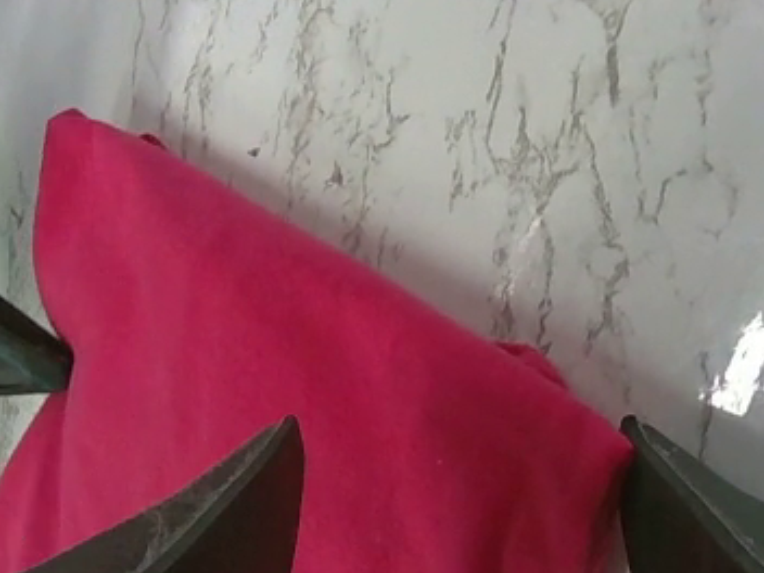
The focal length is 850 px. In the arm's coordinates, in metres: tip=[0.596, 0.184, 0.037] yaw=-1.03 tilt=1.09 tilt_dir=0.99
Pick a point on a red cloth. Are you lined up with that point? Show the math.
Red cloth: pixel (461, 480)
Spot straight below the gripper: (493, 444)
Offset right in the picture: about -0.007 m
Offset up in the picture: about -0.008 m
Picture right, in the arm's axes = (cos(yaw), sin(yaw)) = (cos(-1.03), sin(-1.03)) = (0.515, -0.857)
Picture up, in the arm's axes = (-sin(yaw), cos(yaw)) = (0.857, 0.515)
Move = offset right * picture right + offset up * picture up = -0.007 * (0.515, -0.857) + (-0.008) * (0.857, 0.515) = (-0.010, 0.002) m
New position = tip + move = (0.596, 0.184) + (-0.010, 0.002) = (0.586, 0.186) m
Length of the move = sqrt((-0.010)^2 + 0.002^2) = 0.010 m
Lined up (within 0.02 m)? 0.010 < 0.02, so yes
